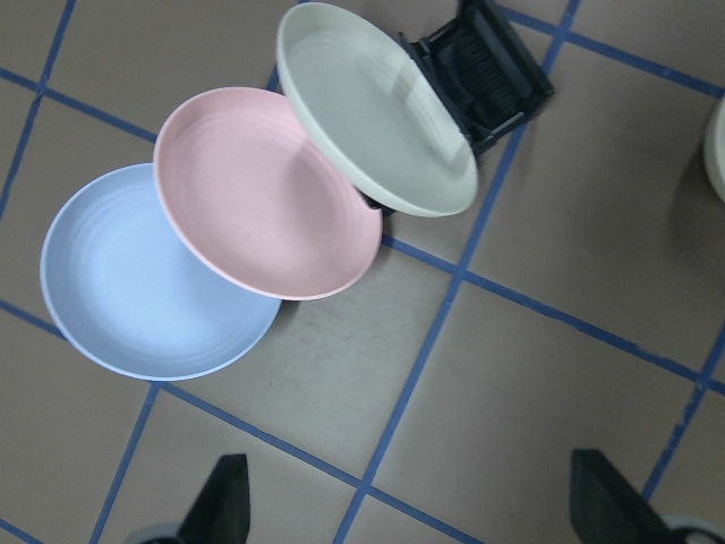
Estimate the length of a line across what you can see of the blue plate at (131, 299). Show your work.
True size ≈ 19.3 cm
Opposite edges: (65, 205), (219, 368)
Apparent size = sqrt((219 - 65)^2 + (368 - 205)^2) = 224 px
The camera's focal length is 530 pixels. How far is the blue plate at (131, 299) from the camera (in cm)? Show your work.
Depth = focal length * true size / apparent size = 530 * 19.3 / 224 = 45.7 cm
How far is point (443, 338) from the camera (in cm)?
51.2
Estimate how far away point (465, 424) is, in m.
0.514
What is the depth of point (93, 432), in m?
0.568
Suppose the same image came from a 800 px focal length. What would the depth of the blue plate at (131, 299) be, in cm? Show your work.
Depth = focal length * true size / apparent size = 800 * 19.3 / 224 = 68.9 cm
